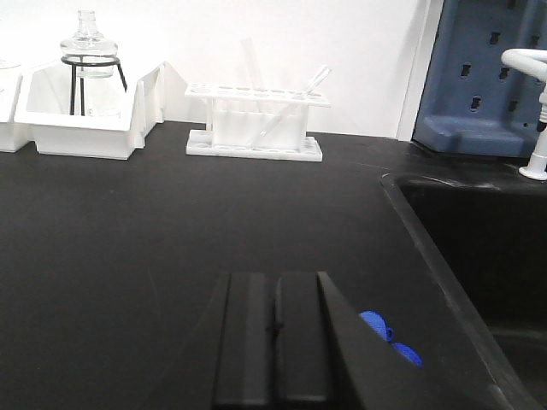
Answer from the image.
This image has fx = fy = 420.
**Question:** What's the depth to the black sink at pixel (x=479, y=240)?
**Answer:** Roughly 68.4 cm.

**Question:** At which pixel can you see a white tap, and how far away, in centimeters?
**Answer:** (x=536, y=166), 70.4 cm

